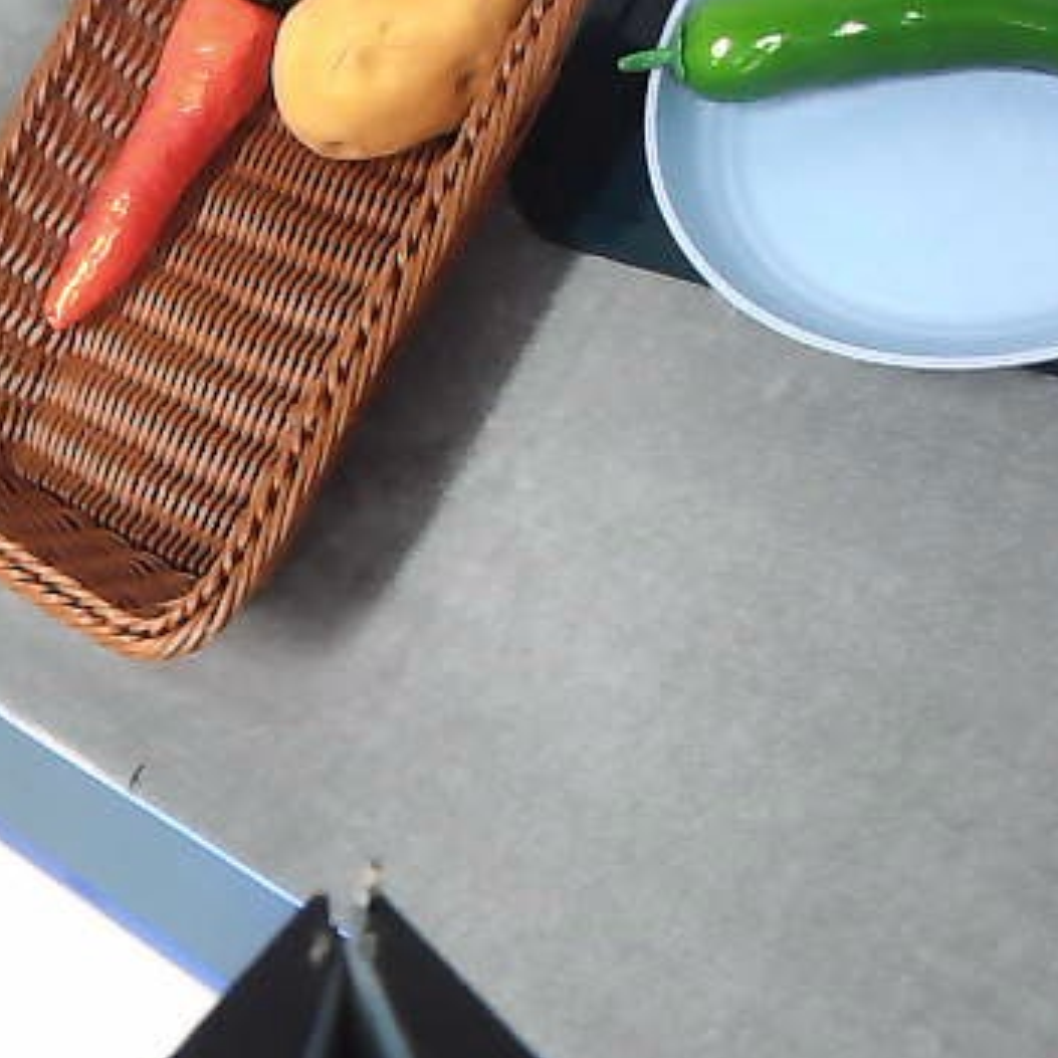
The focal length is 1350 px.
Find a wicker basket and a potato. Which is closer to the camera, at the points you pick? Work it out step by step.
Wicker basket: pixel (125, 462), depth ≈ 50.6 cm
Potato: pixel (387, 52), depth ≈ 42.5 cm
Depths: 42.5 < 50.6
Answer: potato
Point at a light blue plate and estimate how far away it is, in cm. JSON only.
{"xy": [975, 218], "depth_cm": 39.8}
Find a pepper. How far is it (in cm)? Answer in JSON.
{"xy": [761, 40], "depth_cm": 40.4}
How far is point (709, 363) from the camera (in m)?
0.427
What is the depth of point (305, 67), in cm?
43.7
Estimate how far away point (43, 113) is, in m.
0.504
